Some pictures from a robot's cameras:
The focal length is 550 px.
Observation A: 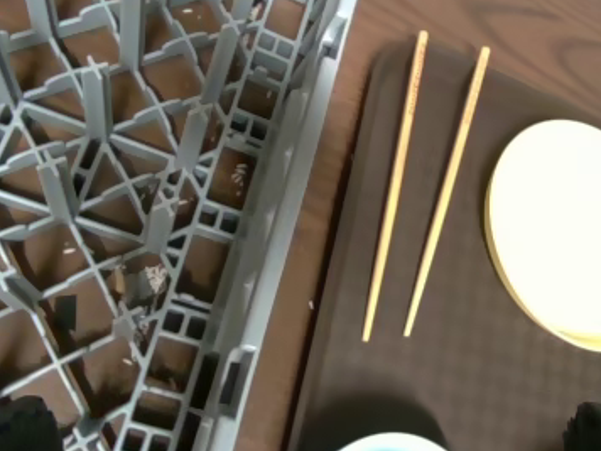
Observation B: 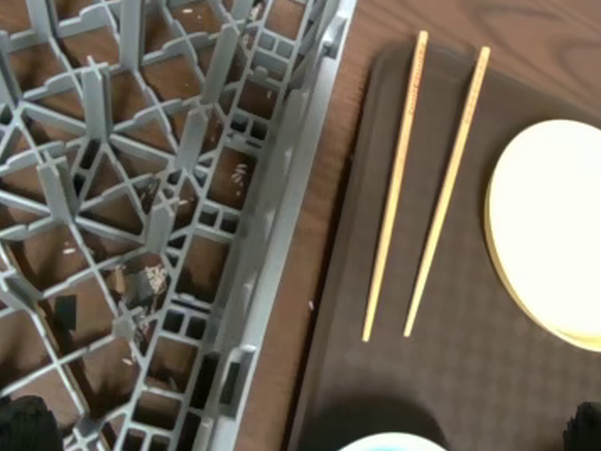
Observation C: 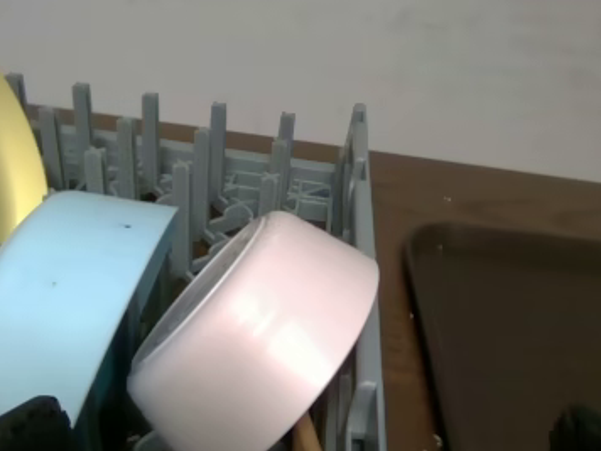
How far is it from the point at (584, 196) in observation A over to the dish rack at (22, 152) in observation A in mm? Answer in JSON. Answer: {"answer_mm": 414}
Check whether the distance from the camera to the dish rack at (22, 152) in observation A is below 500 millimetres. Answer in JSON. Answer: {"answer": true}
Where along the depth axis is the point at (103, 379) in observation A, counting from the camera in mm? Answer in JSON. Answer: {"answer_mm": 306}
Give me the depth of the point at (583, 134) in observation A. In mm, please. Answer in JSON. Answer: {"answer_mm": 449}
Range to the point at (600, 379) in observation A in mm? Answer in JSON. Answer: {"answer_mm": 409}
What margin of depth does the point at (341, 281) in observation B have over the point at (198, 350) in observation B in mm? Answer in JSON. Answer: {"answer_mm": 49}
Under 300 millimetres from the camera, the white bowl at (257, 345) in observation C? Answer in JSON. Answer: {"answer": true}
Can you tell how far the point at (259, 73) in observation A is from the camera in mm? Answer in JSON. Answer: {"answer_mm": 372}
